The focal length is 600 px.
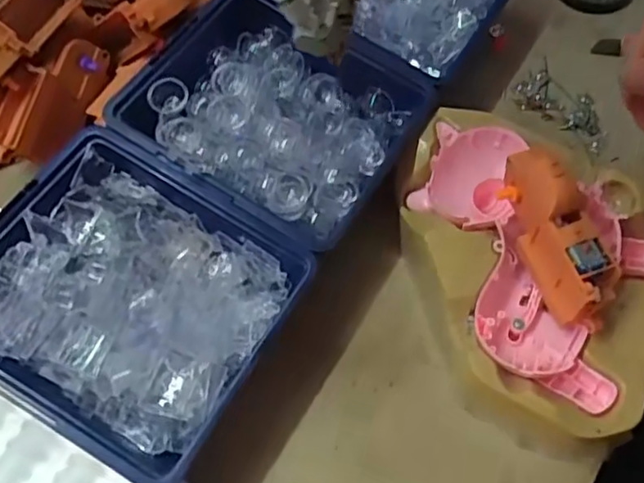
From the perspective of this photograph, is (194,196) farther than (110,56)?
No

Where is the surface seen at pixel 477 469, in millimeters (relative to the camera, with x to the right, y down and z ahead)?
(88, 129, 339)

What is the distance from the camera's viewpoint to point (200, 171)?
35.8 centimetres

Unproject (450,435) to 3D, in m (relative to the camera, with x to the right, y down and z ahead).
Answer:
(0.075, 0.112, 0.349)

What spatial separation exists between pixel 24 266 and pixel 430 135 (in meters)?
0.25

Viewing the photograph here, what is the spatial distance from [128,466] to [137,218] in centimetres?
14.1

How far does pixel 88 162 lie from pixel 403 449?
0.814 feet

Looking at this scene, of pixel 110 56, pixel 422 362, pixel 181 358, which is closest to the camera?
pixel 181 358

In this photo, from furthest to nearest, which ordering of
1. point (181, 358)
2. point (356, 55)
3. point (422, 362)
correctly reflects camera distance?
point (356, 55) → point (422, 362) → point (181, 358)

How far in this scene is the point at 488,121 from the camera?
387 mm

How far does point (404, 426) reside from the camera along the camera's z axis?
354mm

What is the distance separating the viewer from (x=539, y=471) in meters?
0.33

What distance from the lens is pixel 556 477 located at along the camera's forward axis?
1.076 feet

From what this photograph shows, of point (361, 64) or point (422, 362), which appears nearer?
point (422, 362)

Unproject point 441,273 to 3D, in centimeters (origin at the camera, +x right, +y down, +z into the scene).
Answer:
(6.9, 1.8, 34.1)

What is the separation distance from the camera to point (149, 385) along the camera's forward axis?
324 mm

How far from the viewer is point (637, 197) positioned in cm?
35.1

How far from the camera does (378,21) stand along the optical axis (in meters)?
0.43

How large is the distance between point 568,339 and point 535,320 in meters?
0.02

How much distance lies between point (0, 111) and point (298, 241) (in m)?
0.23

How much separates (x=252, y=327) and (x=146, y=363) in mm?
57

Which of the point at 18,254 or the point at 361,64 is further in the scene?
the point at 361,64

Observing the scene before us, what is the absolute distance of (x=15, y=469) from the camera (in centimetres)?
34.4
